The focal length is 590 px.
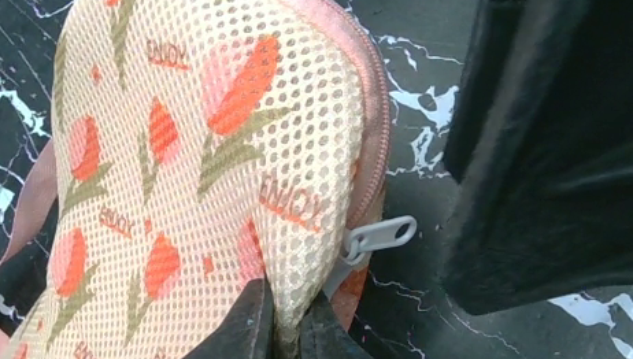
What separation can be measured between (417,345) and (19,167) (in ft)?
0.80

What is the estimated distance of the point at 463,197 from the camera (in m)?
0.10

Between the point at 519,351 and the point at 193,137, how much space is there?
0.17 metres

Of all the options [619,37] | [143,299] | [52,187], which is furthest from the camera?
[52,187]

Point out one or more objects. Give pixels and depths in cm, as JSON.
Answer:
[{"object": "laundry bag", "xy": [192, 152], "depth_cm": 16.3}]

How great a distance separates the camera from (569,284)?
102mm

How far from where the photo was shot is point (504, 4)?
120 millimetres

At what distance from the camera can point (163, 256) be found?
184 mm

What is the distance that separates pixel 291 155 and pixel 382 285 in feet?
0.48

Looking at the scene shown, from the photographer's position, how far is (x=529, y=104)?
0.08 metres

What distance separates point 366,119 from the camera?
129 millimetres

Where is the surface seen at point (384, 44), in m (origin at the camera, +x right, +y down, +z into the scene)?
(0.032, -0.063, 0.288)

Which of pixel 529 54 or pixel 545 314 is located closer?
pixel 529 54

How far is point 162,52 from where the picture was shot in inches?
6.47

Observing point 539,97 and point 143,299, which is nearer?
point 539,97

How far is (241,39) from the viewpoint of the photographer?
146 millimetres

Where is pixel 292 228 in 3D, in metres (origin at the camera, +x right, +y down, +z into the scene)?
(-0.005, 0.011, 0.127)

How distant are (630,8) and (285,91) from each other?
0.08 meters
